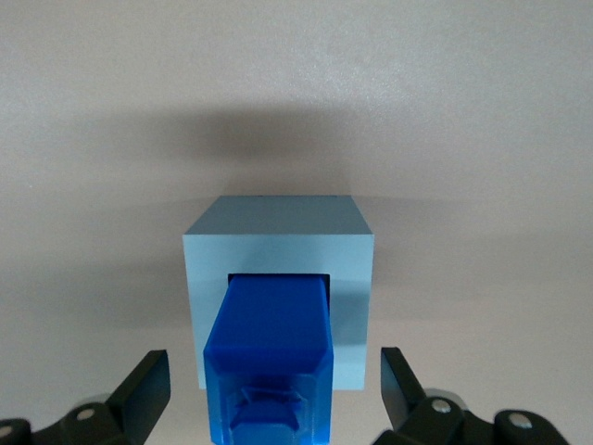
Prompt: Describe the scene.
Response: A dark blue block sits against an opening in a light blue box on a plain, pale surface. Two black gripper fingers reach in from the lower left and lower right. Soft shadows fall on the surface around the box.

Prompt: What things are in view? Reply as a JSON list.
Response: ["light blue box", "dark blue block", "black gripper fingers", "pale surface"]

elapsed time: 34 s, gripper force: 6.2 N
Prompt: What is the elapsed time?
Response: The elapsed time is 34 s.

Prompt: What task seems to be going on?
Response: Possibly inserting or removing a blue block

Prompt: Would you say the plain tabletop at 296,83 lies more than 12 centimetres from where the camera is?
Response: yes

